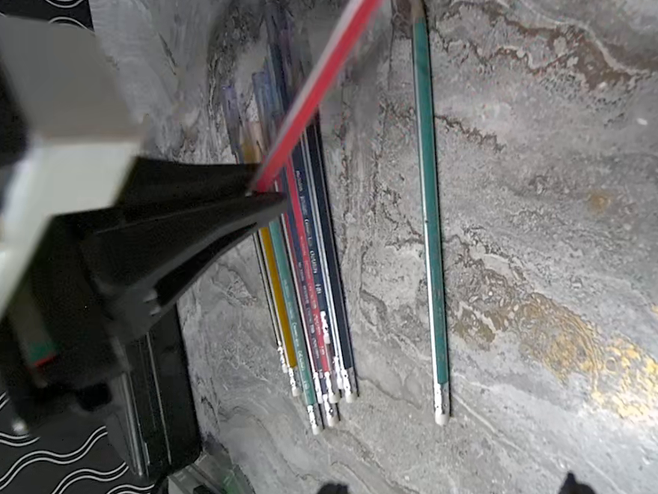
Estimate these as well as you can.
Could you tell me how far apart the surface at (435, 18) and the surface at (369, 327) really are?
Options: 300 millimetres | 156 millimetres | 579 millimetres

156 millimetres

Could you tell me how far apart the surface at (435, 51) and the surface at (559, 130) really are?
Options: 40 millimetres | 122 millimetres | 70 millimetres

70 millimetres

Could you tell me how far apart the surface at (644, 287) and the surface at (286, 332) really are?
Options: 136 millimetres | 510 millimetres | 70 millimetres | 264 millimetres

264 millimetres

Which is the closer of the two, the surface at (559, 130) or the surface at (369, 327)?
Options: the surface at (559, 130) | the surface at (369, 327)

the surface at (559, 130)

